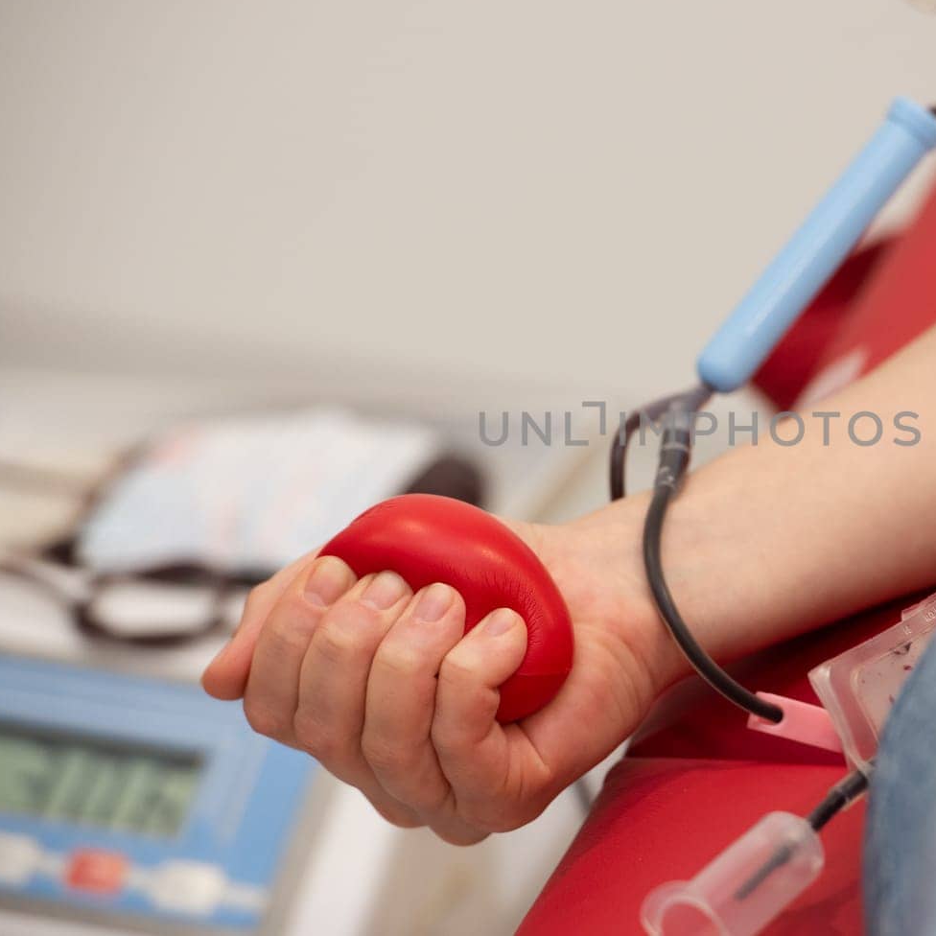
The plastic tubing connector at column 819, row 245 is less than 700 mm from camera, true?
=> yes
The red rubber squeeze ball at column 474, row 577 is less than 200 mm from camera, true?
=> no
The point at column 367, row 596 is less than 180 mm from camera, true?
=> no
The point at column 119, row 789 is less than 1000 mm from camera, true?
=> yes
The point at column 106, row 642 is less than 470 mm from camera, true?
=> no
